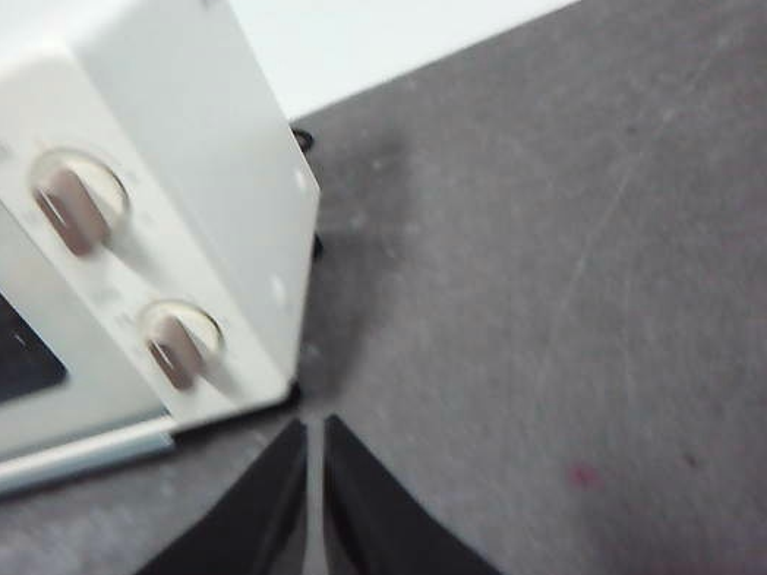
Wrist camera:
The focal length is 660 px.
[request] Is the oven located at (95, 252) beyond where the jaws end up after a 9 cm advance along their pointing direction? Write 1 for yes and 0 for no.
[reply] 1
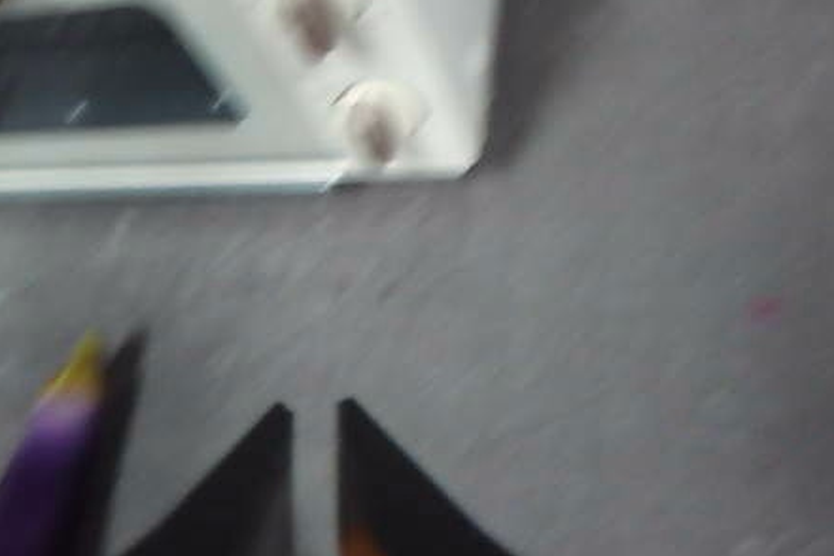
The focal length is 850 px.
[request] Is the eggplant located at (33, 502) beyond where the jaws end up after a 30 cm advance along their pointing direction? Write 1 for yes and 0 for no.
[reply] 0
